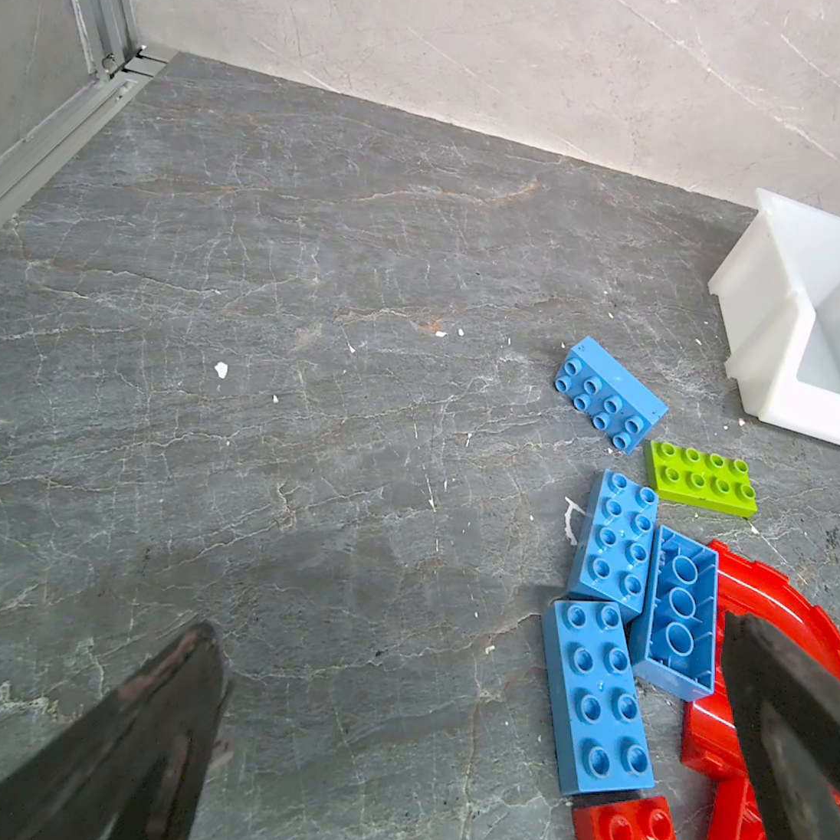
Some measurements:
**Question:** To place a caption next to the lime green studded plastic brick at pixel x=697, y=479 outside the gap between the lime green studded plastic brick at pixel x=697, y=479 and the gripper, should it sit to the left or right of the lime green studded plastic brick at pixel x=697, y=479? Return JSON.
**Answer:** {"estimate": "right"}

**Question:** Which side of the lime green studded plastic brick at pixel x=697, y=479 do I put my fingers on to slide it farther from the gripper, left or right, in the camera view? Return JSON.
**Answer:** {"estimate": "left"}

**Question:** With scissors working up from the picture's bottom, which of the lime green studded plastic brick at pixel x=697, y=479 or the blue brick at pixel x=589, y=671 do they reach first? Return JSON.
**Answer:** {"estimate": "the blue brick"}

